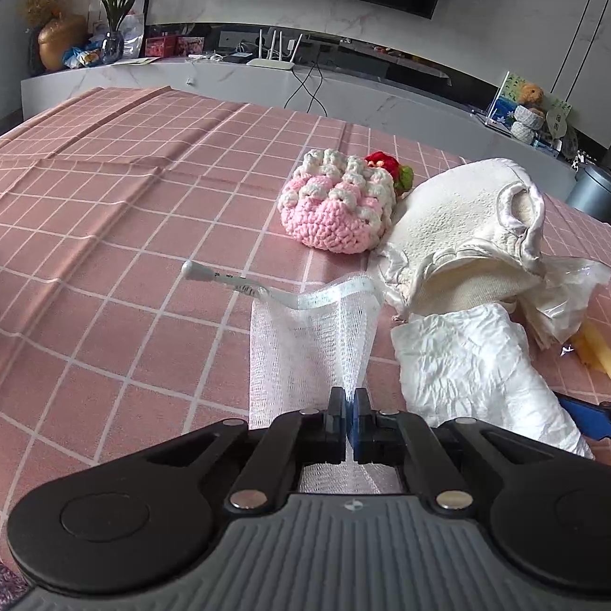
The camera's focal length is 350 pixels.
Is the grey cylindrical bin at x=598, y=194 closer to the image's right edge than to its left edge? yes
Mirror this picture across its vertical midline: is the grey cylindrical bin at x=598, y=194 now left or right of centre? left
